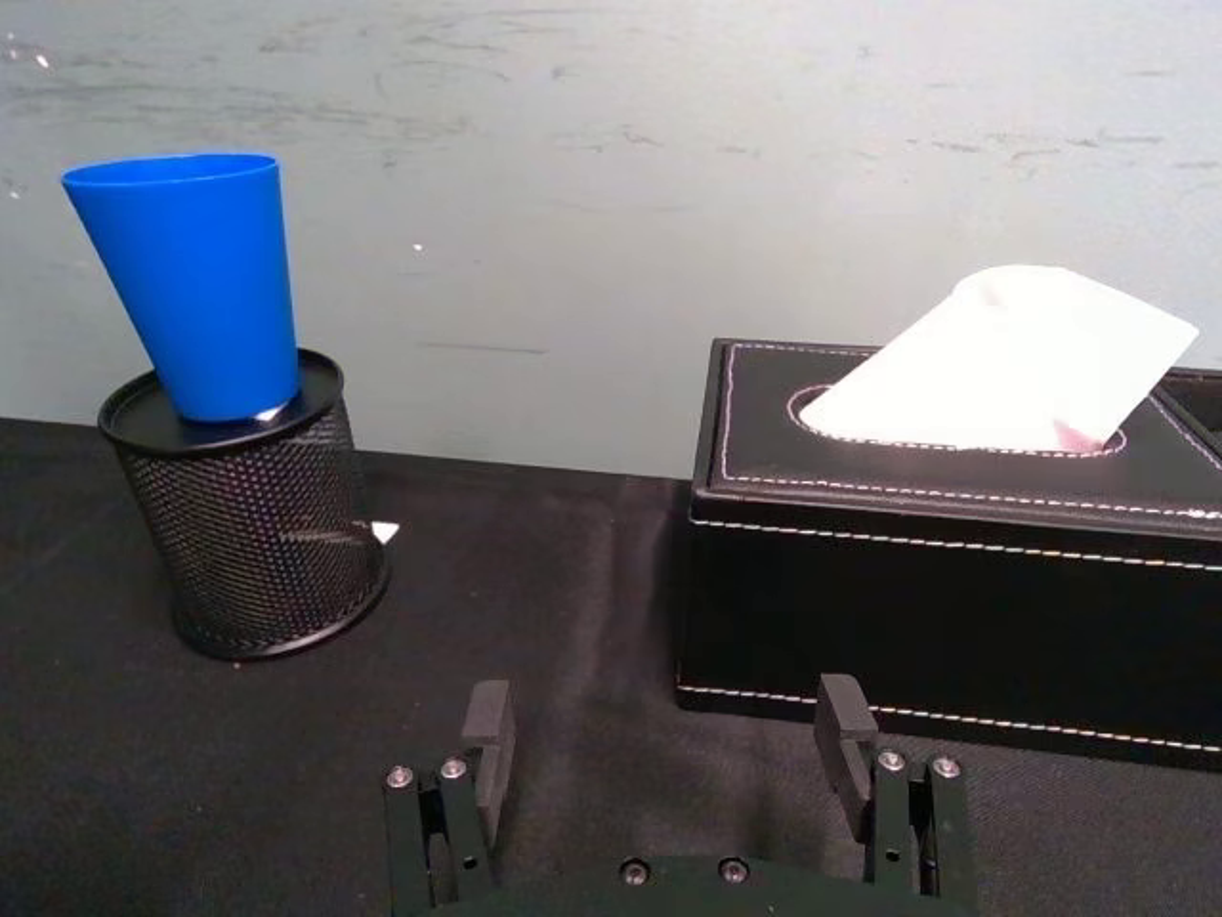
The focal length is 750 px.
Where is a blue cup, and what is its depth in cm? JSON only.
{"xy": [184, 230], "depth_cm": 22.4}
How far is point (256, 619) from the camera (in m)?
0.286
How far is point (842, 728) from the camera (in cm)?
14.7
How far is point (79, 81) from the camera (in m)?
0.637
